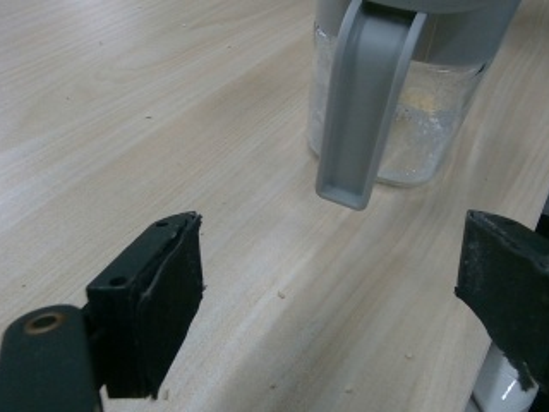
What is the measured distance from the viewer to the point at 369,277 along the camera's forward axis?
0.154 meters

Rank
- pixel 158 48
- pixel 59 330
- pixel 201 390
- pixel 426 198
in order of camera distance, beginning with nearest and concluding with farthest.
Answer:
pixel 59 330 < pixel 201 390 < pixel 426 198 < pixel 158 48

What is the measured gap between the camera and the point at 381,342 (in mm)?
137

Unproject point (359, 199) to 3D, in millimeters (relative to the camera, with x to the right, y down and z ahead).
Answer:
(33, -2, 144)

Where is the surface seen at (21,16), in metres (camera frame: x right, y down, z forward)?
(-0.189, -0.142, 0.292)

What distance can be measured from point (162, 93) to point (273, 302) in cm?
15.3

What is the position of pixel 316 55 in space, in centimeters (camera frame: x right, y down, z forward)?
(1.8, -6.4, 15.8)

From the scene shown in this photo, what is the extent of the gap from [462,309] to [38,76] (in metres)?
0.274

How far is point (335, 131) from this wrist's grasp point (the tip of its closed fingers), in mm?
38

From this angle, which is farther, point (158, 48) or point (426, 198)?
point (158, 48)

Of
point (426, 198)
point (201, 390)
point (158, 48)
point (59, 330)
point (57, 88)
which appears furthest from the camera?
point (158, 48)

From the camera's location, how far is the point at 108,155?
0.200 metres

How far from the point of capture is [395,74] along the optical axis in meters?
0.110

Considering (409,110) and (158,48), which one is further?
(158,48)

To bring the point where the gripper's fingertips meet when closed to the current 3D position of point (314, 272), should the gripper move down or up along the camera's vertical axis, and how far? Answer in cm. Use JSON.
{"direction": "down", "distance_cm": 2.0}

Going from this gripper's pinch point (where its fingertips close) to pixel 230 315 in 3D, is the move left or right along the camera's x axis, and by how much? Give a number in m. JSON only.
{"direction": "left", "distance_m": 0.035}

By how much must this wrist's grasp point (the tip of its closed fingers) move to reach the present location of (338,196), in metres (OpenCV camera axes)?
(0.007, -0.011, 0.033)

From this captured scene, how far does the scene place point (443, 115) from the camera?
148mm

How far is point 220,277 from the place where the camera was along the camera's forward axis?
156mm

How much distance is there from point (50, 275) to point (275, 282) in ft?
0.299

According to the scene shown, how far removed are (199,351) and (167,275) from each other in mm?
71

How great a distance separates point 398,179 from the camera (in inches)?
6.99

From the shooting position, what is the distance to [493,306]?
0.267ft

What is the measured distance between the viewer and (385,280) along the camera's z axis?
0.153m

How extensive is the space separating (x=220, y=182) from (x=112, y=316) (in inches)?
4.92

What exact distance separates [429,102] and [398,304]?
82 millimetres
